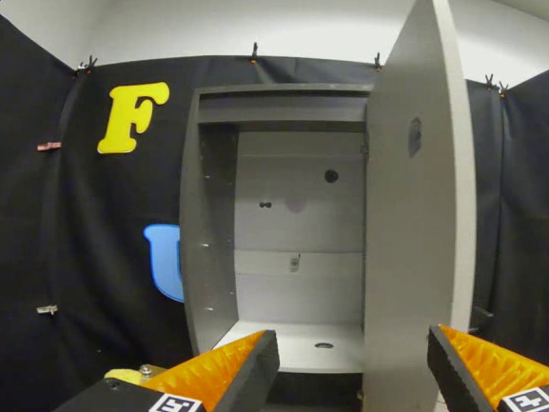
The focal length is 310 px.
Q1. Which has the larger depth value, the grey shoe cabinet at column 281, row 226 or the spot at pixel column 520, row 373?
A1. the grey shoe cabinet at column 281, row 226

Q2. Is the camera closer to the spot at pixel column 166, row 358 than to the spot at pixel column 142, row 28?
A2. yes

Q3. How far into the scene is the spot at pixel column 492, row 88, counting from the camera?
A3. 41.2 inches

Q4. Using depth, how far is the spot at pixel column 142, row 28 from the grey shoe cabinet at column 281, row 226?
A4. 48.3 inches

